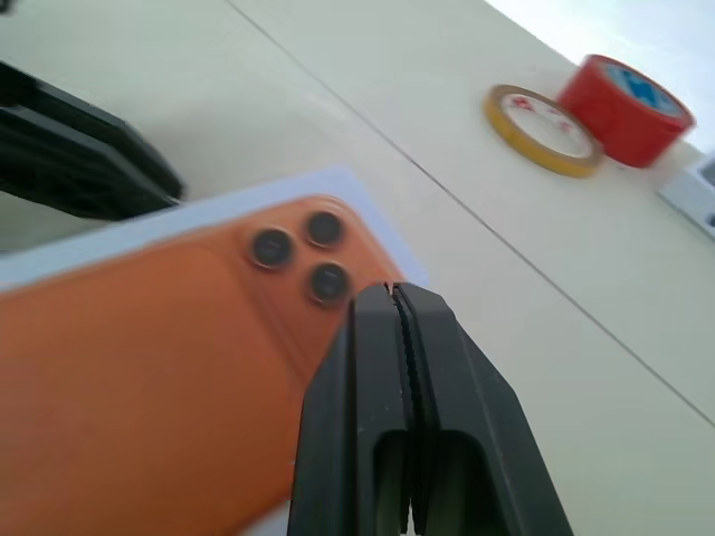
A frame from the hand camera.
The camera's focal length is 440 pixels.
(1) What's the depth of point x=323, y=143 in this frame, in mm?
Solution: 269 millimeters
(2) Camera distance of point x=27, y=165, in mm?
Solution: 135 millimeters
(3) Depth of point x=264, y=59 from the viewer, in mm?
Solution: 312 millimeters
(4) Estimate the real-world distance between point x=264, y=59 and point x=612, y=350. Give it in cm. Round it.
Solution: 29 centimeters
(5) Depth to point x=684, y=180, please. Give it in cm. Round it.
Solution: 37 centimeters
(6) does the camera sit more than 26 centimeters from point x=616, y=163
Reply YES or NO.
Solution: YES
